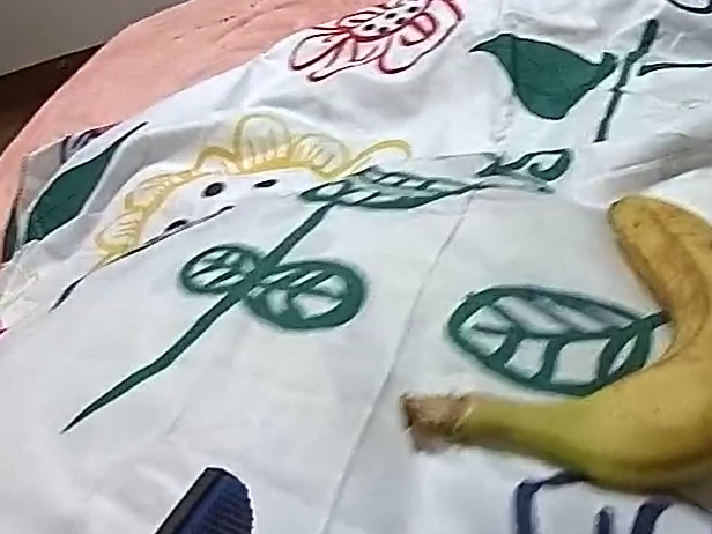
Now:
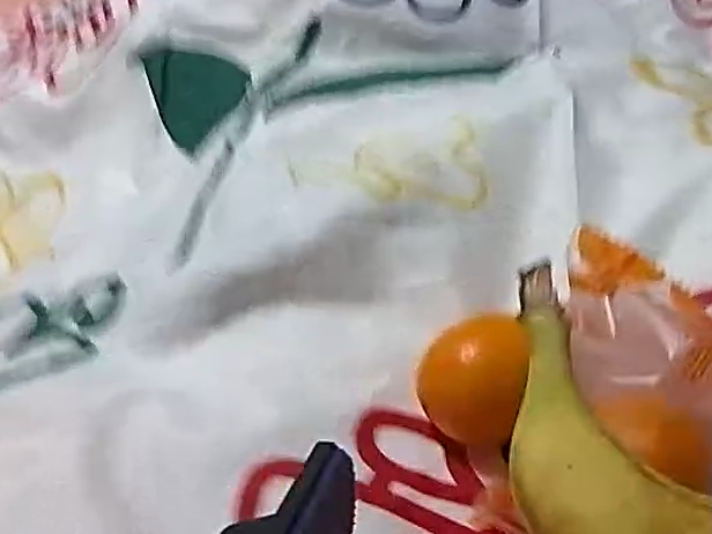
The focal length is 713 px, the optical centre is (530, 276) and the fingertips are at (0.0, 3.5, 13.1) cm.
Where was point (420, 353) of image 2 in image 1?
out of view
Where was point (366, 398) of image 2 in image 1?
out of view
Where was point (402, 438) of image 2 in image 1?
out of view
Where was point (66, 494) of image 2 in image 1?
[589, 247]
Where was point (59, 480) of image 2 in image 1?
[578, 239]
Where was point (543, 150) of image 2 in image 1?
out of view
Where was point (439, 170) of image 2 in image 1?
out of view
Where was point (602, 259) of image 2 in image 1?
out of view
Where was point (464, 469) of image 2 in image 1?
out of view
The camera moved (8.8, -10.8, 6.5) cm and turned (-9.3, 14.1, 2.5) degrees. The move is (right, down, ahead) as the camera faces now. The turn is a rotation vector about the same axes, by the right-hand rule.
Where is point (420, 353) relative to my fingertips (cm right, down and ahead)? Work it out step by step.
In image 1: out of view, so can't triangulate
Depth by eye ≈ 22.8 cm
Right of the camera = (x − centre x) × depth ÷ focal length = (420 − 530) × 22.8 ÷ 713 = -3.5 cm
Down from the camera = (y − centre y) × depth ÷ focal length = (353 − 276) × 22.8 ÷ 713 = 2.5 cm
From the fingertips = (right, down, depth) − fingertips = (-3.5, 2.5, 22.8) − (0.0, 3.5, 13.1) = (-3.5, -1.0, 9.7) cm
Between the fingers? no
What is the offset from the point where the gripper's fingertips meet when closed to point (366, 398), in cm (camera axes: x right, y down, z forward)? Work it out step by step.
In image 1: out of view, so can't triangulate
Depth by eye ≈ 21.4 cm
Right of the camera ≈ -5.0 cm
Down from the camera ≈ 3.8 cm
From the fingertips = (right, down, depth) − fingertips = (-5.0, 3.8, 21.4) − (0.0, 3.5, 13.1) = (-5.0, 0.3, 8.3) cm
Between the fingers? no
